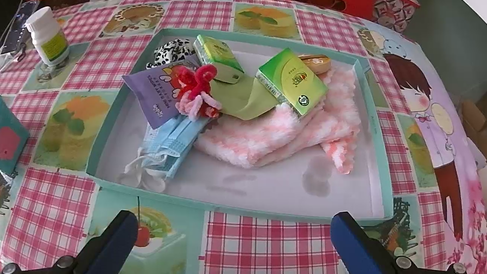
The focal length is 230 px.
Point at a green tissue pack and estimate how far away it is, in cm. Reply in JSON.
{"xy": [290, 82], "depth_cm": 21.1}
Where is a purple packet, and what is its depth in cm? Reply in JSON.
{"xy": [156, 91], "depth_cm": 21.4}
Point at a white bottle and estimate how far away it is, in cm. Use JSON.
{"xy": [49, 37], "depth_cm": 25.7}
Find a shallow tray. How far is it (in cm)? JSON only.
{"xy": [375, 120], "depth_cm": 23.4}
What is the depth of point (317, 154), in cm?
23.4
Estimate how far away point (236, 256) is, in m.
0.182
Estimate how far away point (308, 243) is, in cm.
18.8
